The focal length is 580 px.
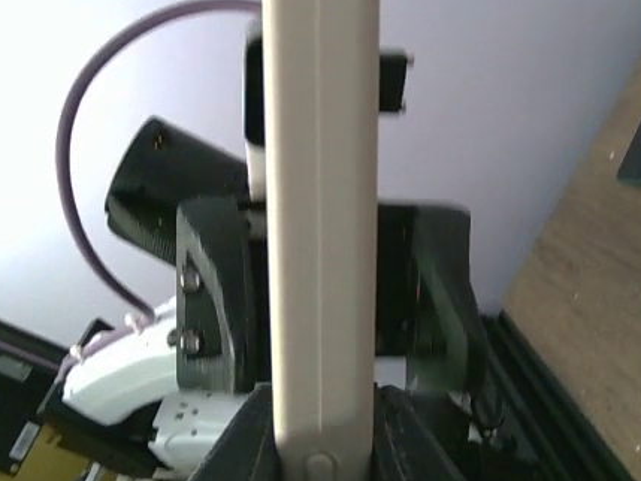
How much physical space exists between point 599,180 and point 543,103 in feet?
0.472

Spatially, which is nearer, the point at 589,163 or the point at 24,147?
the point at 589,163

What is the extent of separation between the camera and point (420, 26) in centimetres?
67.2

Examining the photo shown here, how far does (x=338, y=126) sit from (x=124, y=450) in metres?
0.515

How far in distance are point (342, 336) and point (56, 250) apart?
752 mm

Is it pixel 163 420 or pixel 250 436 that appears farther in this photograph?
pixel 163 420

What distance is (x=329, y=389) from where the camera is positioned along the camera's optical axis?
0.071 m

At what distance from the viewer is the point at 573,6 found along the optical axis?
26.11 inches

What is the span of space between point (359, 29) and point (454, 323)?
0.107m

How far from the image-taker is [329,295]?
6.7 cm

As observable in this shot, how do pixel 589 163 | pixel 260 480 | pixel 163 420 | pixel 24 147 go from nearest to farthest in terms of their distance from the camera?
pixel 260 480 → pixel 163 420 → pixel 589 163 → pixel 24 147

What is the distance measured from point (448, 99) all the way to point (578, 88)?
6.13 inches

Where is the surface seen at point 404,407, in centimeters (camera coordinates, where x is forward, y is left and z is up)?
(8.4, -1.2, -2.4)

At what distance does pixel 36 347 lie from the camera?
77.9cm

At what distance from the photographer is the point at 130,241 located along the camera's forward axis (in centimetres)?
31.7

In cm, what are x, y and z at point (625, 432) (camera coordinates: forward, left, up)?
(42.8, -22.1, -13.9)

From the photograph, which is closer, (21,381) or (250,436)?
(250,436)

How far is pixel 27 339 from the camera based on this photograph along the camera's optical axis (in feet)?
2.560

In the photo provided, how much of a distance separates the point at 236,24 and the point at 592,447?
53.5 centimetres

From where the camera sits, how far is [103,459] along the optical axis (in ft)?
1.699

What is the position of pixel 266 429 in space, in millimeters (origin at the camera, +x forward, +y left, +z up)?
(78, 7, -25)

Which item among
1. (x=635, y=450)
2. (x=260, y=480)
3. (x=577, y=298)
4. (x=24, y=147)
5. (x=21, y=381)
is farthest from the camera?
(x=21, y=381)

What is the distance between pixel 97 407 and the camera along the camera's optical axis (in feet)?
1.581
